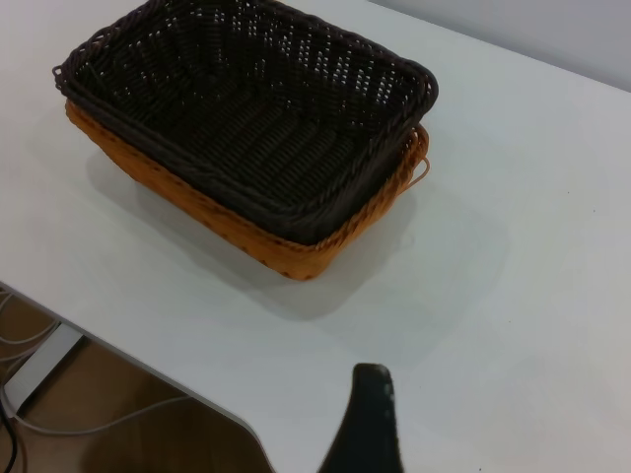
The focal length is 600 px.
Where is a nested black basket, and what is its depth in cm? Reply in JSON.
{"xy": [245, 108], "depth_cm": 66.3}
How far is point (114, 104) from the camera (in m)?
0.600
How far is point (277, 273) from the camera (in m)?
0.563
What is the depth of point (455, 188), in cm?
62.8
